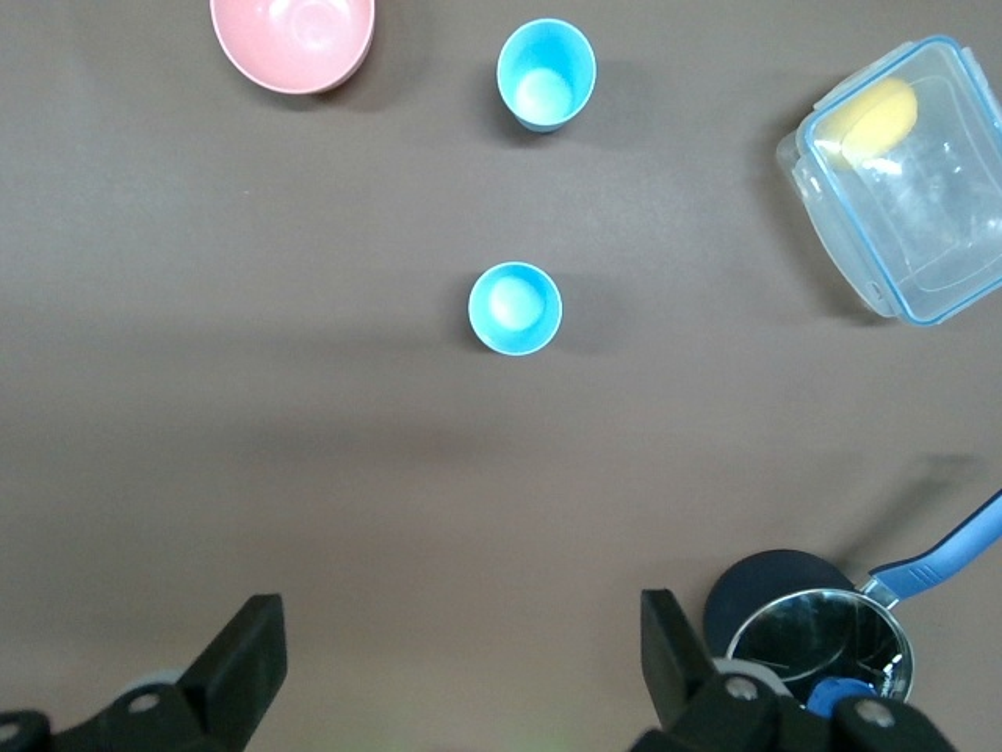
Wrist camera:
the cup seen at x=548, y=71 width estimate (mm) ... 79
